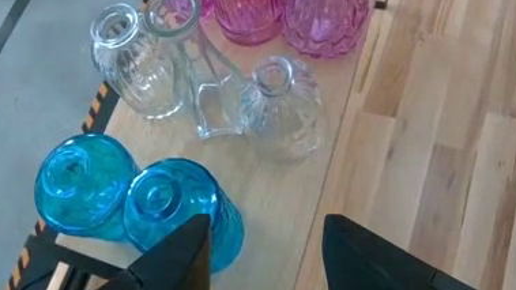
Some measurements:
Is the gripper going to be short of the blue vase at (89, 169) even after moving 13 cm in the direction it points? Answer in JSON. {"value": true}
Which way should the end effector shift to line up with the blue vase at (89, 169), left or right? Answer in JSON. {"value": "left"}
